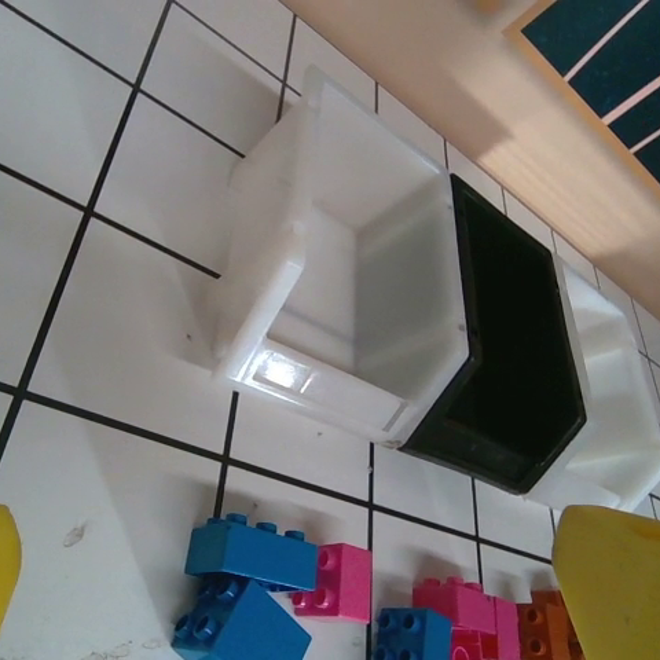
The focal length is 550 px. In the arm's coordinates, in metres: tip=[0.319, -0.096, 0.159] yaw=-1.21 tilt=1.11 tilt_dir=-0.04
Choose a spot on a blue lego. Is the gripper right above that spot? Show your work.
Blue lego: at (228, 546)
Going straight down, the gripper lands at: (29, 581)
Gap right in the image: about 0.065 m
Gap up in the image: about 0.015 m
Image right, in the arm's axes = (cos(yaw), sin(yaw)) = (cos(-1.21), sin(-1.21)) = (0.353, -0.936)
Image up, in the arm's axes = (-sin(yaw), cos(yaw)) = (0.936, 0.353)
Move = gap right * image right + gap up * image up = 0.065 * (0.353, -0.936) + 0.015 * (0.936, 0.353) = (0.037, -0.056) m
New position = tip + move = (0.319, -0.096) + (0.037, -0.056) = (0.356, -0.152) m
Distance to move = sqrt(0.037^2 + (-0.056)^2) = 0.067 m
Lined up (within 0.02 m)? 0.067 >= 0.02, so no
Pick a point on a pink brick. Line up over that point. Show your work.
Pink brick: at (341, 597)
Going straight down, the gripper lands at: (29, 581)
Gap right in the image: about 0.125 m
Gap up in the image: about -0.002 m
Image right, in the arm's axes = (cos(yaw), sin(yaw)) = (cos(-1.21), sin(-1.21)) = (0.353, -0.936)
Image up, in the arm's axes = (-sin(yaw), cos(yaw)) = (0.936, 0.353)
Move = gap right * image right + gap up * image up = 0.125 * (0.353, -0.936) + (-0.002) * (0.936, 0.353) = (0.042, -0.118) m
New position = tip + move = (0.319, -0.096) + (0.042, -0.118) = (0.361, -0.214) m
Distance to move = sqrt(0.042^2 + (-0.118)^2) = 0.125 m
Lined up before moving (within 0.02 m)? 0.125 >= 0.02, so no
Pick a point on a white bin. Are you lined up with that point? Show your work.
White bin: at (338, 299)
Going straight down, the gripper lands at: (29, 581)
Gap right in the image: about 0.157 m
Gap up in the image: about 0.178 m
Image right, in the arm's axes = (cos(yaw), sin(yaw)) = (cos(-1.21), sin(-1.21)) = (0.353, -0.936)
Image up, in the arm's axes = (-sin(yaw), cos(yaw)) = (0.936, 0.353)
Move = gap right * image right + gap up * image up = 0.157 * (0.353, -0.936) + 0.178 * (0.936, 0.353) = (0.222, -0.084) m
New position = tip + move = (0.319, -0.096) + (0.222, -0.084) = (0.541, -0.180) m
Distance to move = sqrt(0.222^2 + (-0.084)^2) = 0.237 m
Lined up (within 0.02 m)? 0.237 >= 0.02, so no
